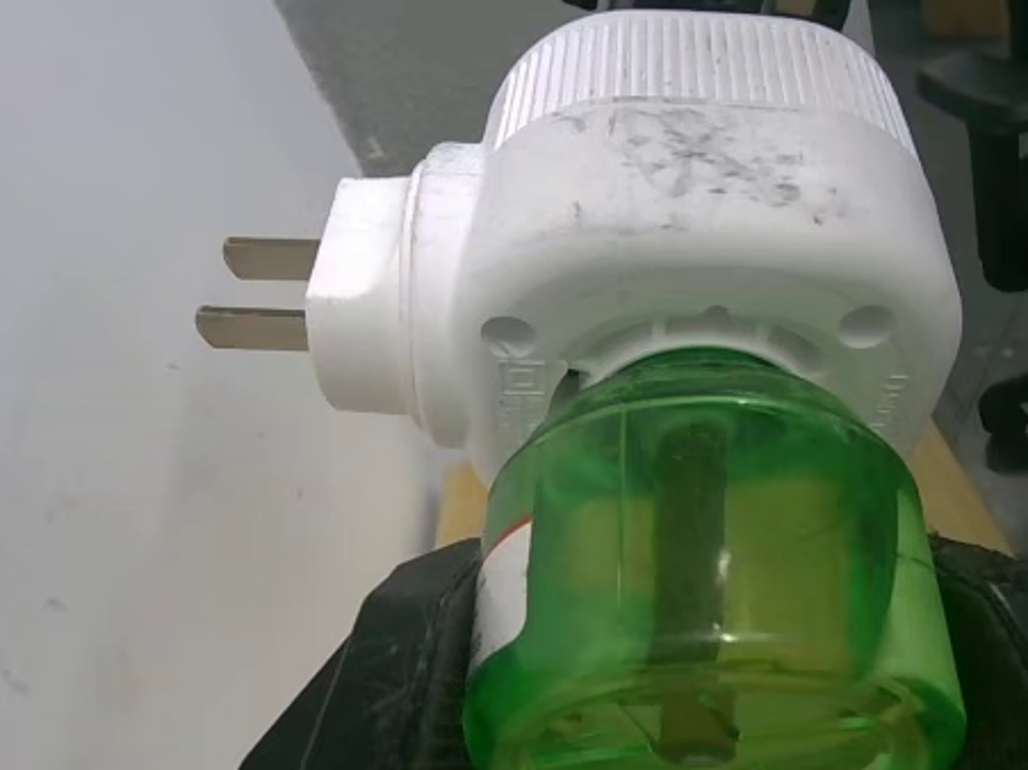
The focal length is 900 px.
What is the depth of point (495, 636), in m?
0.07
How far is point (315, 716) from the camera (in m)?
0.07
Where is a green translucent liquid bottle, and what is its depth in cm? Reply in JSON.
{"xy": [712, 648], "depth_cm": 6.2}
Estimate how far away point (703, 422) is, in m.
0.07
